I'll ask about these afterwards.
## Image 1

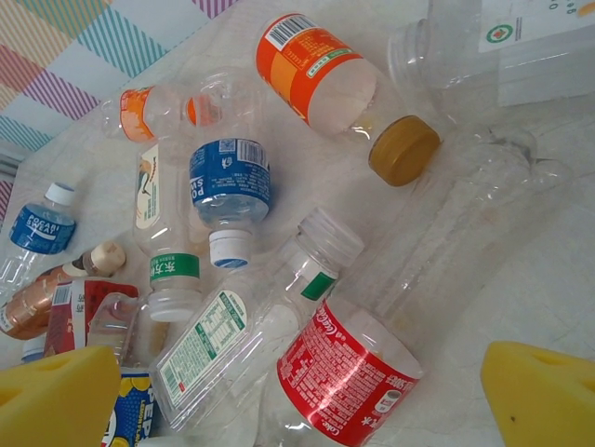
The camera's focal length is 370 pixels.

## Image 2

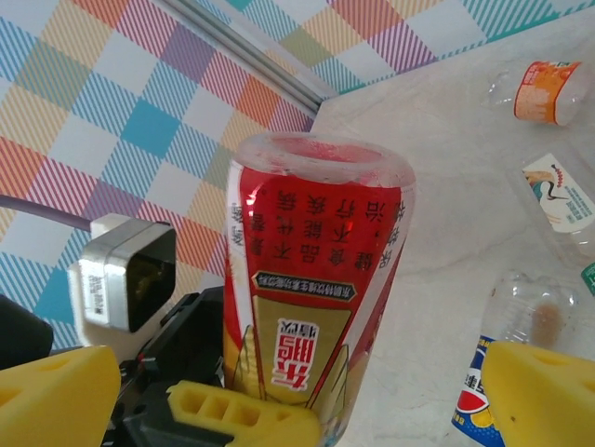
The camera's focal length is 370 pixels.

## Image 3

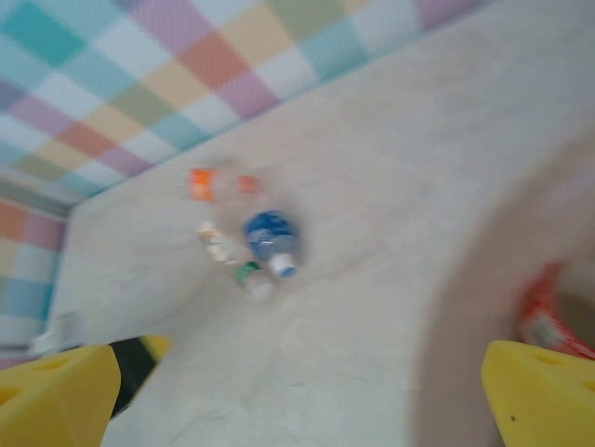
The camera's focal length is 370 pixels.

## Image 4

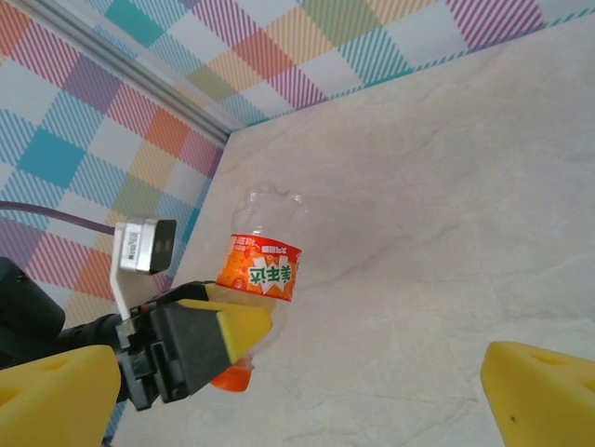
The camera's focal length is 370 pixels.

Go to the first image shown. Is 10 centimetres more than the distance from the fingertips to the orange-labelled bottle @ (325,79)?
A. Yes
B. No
B
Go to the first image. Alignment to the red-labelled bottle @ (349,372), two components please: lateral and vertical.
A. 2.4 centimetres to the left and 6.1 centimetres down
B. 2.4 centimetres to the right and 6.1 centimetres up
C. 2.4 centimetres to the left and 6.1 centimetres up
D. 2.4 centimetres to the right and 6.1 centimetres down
D
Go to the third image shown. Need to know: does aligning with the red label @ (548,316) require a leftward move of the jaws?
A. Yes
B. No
B
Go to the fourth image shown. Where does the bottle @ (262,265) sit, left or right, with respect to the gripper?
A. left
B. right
A
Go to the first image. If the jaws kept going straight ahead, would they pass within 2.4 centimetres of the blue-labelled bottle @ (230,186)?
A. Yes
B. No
B
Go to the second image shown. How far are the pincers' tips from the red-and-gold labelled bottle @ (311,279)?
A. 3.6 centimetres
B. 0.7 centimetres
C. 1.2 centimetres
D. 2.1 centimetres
A
